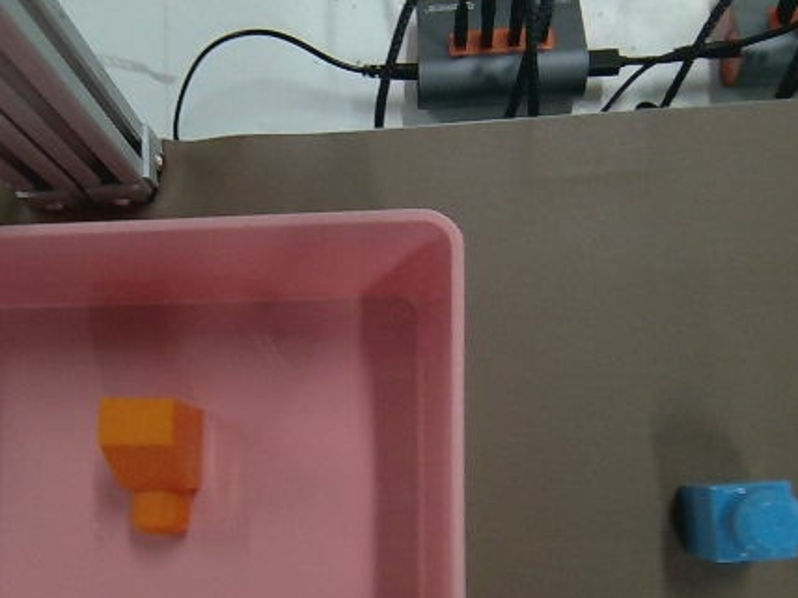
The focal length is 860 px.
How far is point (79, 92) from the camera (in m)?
0.314
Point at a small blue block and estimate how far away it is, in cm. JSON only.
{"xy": [741, 520], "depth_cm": 33.8}
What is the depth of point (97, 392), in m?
0.416
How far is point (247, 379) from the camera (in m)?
0.409
